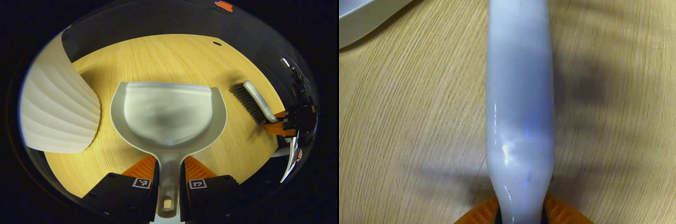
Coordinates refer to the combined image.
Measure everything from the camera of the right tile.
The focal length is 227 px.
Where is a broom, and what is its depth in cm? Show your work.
Pixel: (518, 84)
Edge pixels: (486, 160), (553, 160)
Span in the image = 553 - 486 = 67 px
Real span ~ 3.5 cm
Distance = focal length * real span / span in the image = 227 * 3.5 / 67 = 11.9 cm
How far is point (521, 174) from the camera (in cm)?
10.9
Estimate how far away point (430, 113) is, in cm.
15.7
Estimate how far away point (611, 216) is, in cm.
13.8
